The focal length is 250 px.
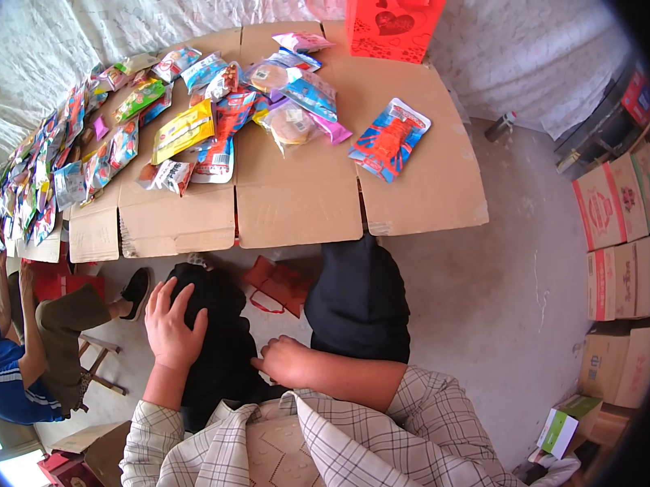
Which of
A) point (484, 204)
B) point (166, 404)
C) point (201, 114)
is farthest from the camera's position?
point (484, 204)

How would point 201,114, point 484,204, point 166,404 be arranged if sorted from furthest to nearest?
point 484,204
point 201,114
point 166,404

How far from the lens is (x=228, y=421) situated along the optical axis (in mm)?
230

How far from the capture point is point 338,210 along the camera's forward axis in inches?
17.58

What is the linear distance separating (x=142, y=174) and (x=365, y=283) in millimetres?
460

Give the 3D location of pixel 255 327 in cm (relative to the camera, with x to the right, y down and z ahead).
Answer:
(-24.5, 30.8, 84.3)

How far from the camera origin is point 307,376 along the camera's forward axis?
0.340 metres

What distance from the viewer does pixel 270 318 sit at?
2.778 ft

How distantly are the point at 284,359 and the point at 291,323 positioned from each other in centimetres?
48.2

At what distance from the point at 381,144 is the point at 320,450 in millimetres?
486

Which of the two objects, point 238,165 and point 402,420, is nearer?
point 402,420

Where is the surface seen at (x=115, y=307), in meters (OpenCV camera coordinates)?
(-0.779, 0.257, 0.671)

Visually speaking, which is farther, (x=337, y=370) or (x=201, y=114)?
(x=201, y=114)

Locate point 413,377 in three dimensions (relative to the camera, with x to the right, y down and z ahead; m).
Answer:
(0.145, 0.212, 0.338)

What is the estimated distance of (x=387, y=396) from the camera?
321 millimetres

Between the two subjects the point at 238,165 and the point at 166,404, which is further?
the point at 238,165

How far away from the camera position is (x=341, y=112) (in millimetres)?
463

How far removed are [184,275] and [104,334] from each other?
37.03 inches

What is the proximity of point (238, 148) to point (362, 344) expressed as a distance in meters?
0.404

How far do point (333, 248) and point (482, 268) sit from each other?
2.571ft

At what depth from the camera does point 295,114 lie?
16.96 inches

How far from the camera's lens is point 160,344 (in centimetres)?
31.7

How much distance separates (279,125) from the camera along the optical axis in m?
0.415
